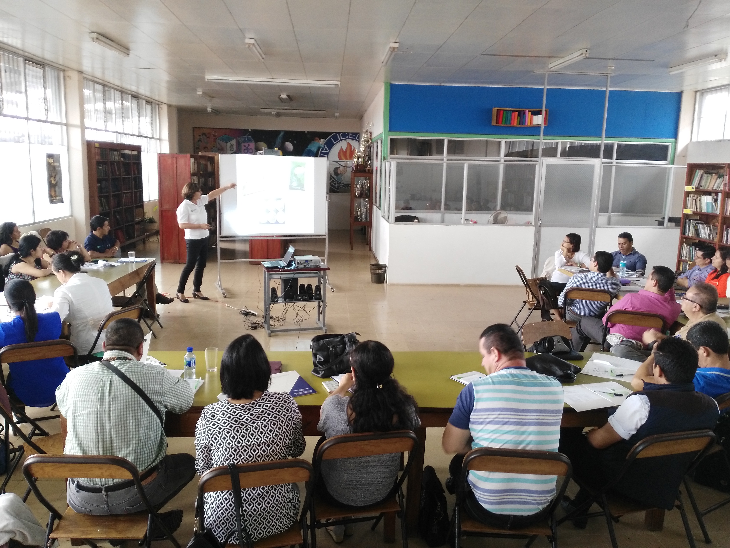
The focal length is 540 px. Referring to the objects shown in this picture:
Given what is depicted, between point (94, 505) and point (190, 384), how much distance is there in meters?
0.68

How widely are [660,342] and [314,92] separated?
9231 millimetres

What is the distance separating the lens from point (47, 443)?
9.19 ft

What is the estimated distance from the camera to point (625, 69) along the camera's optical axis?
737cm

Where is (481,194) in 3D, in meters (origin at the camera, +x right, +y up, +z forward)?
(1.79, 1.22, 8.28)

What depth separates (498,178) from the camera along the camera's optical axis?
8.17 metres

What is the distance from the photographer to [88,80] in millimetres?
9585

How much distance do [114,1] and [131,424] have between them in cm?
432

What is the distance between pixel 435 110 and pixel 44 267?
621cm

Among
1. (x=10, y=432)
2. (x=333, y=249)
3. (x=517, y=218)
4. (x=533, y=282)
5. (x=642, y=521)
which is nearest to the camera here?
(x=642, y=521)

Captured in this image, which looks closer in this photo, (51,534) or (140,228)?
(51,534)

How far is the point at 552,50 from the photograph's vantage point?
6435mm

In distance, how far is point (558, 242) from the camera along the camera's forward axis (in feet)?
27.2

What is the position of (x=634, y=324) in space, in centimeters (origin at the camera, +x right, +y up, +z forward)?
(199, -37, 398)

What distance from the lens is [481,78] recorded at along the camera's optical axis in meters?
8.28

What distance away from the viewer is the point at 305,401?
2.54m

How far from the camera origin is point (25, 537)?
196 cm

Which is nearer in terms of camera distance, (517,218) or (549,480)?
(549,480)

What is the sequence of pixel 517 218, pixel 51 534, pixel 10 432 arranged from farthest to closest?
pixel 517 218
pixel 10 432
pixel 51 534

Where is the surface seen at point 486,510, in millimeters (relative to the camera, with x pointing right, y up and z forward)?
(484, -941, 2149)

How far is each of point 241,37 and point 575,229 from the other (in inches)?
214

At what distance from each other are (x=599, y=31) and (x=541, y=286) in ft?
8.76

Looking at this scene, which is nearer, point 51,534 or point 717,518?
point 51,534
